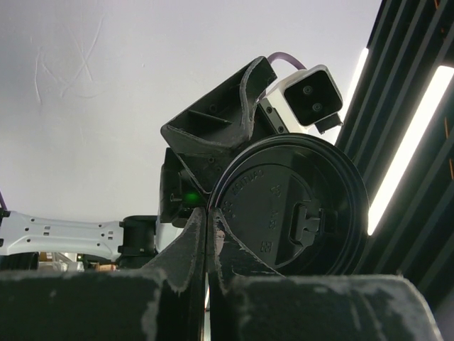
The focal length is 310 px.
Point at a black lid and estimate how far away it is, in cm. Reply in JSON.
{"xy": [290, 192], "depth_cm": 17.5}
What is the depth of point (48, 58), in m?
0.665
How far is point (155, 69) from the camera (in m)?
0.719
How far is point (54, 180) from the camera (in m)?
0.809
